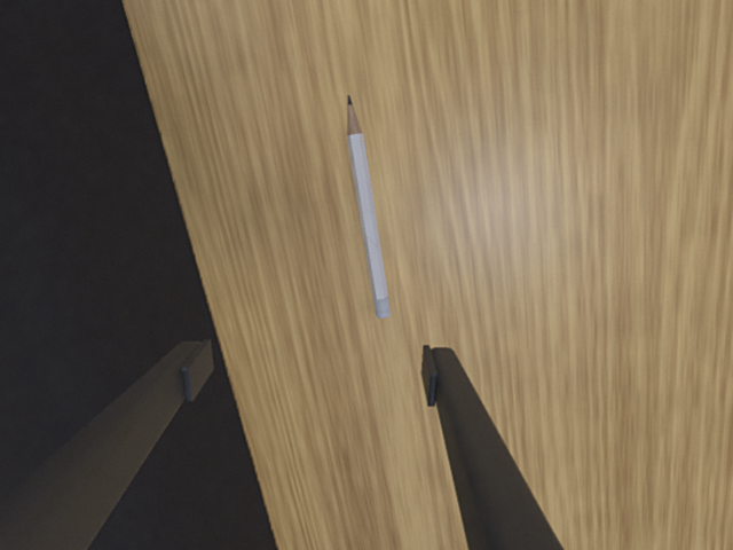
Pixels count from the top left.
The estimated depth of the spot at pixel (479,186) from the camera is 24.5 centimeters.
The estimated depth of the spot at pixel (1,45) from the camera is 30.6 centimeters.
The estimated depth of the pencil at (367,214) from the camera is 24.3 centimeters.
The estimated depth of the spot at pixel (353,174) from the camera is 24.1 centimeters.
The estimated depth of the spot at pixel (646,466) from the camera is 29.4 centimeters.
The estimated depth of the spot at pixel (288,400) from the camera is 28.9 centimeters.
